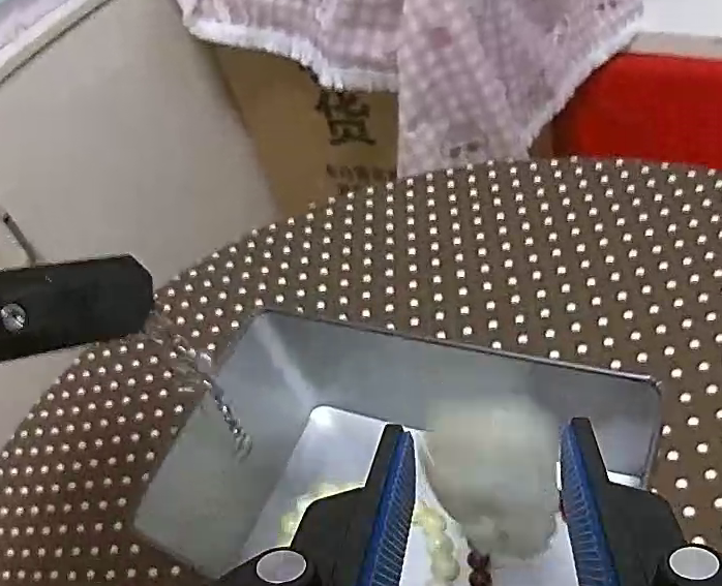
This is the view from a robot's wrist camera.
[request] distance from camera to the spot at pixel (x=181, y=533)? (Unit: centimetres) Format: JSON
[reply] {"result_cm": 20.7}
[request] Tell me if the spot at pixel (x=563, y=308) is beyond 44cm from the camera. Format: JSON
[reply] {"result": false}
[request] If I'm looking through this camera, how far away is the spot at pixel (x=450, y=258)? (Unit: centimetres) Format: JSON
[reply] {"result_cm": 32.6}
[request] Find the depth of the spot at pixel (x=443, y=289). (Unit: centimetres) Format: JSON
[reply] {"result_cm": 31.3}
